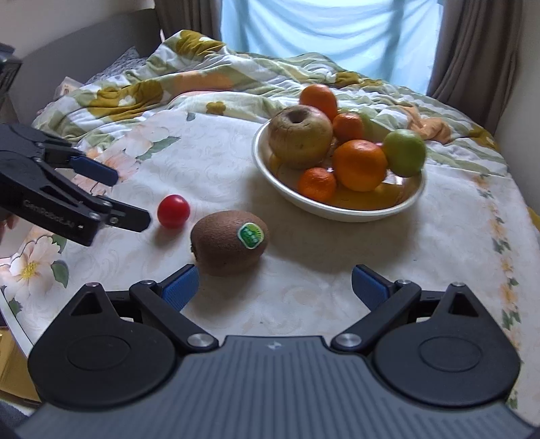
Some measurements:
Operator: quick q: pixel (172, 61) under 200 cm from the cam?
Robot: yes
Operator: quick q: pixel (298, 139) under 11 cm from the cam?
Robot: no
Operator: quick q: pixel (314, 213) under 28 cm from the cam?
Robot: yes
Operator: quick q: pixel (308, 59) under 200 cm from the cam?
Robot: yes
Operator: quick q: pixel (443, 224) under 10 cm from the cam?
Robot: no
